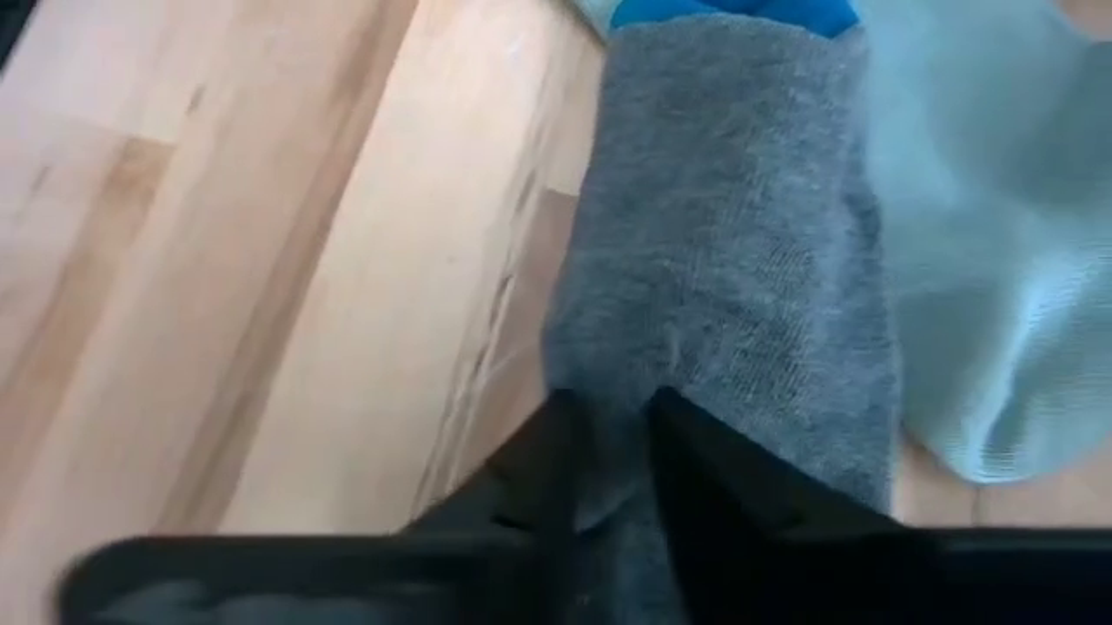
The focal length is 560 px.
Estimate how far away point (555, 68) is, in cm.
12.6
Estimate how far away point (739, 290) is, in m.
0.101
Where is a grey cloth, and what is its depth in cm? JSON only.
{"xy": [720, 302], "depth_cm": 10.1}
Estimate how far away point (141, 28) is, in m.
0.131
